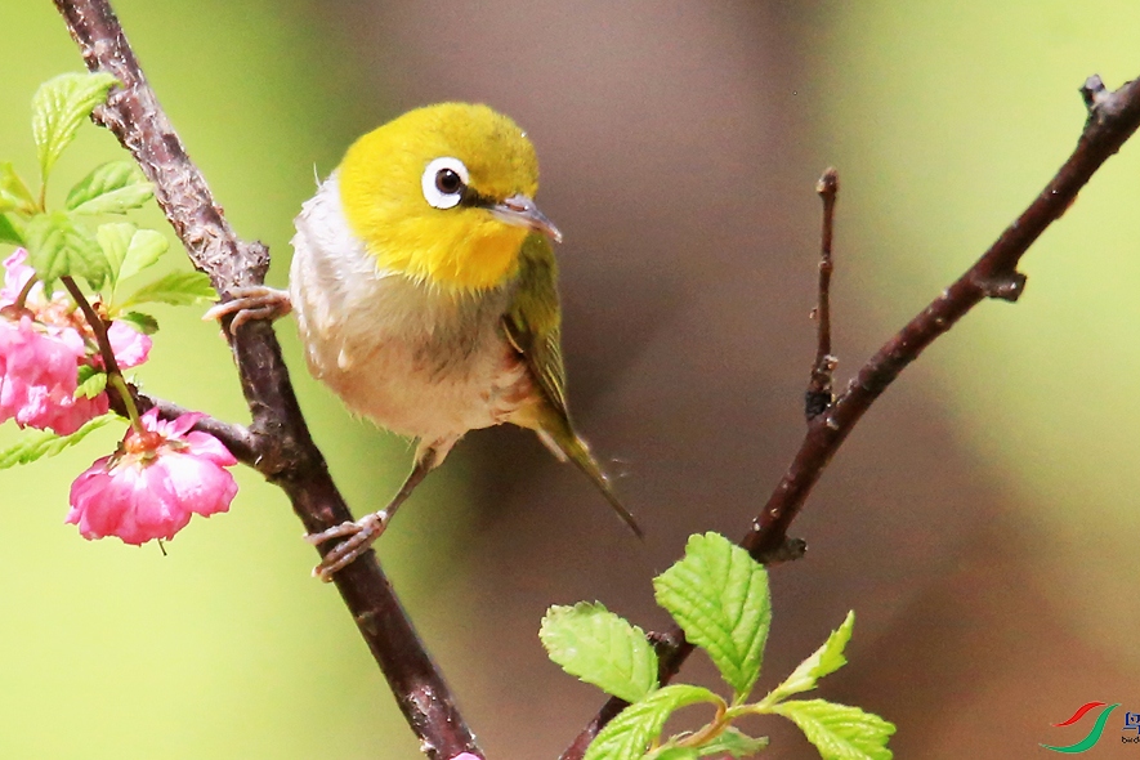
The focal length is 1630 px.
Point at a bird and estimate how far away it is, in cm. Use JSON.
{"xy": [429, 298], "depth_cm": 33.4}
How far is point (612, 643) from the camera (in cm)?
22.9
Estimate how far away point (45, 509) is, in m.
0.475
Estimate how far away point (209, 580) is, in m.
0.497
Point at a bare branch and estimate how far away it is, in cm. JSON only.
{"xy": [823, 309], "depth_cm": 23.4}
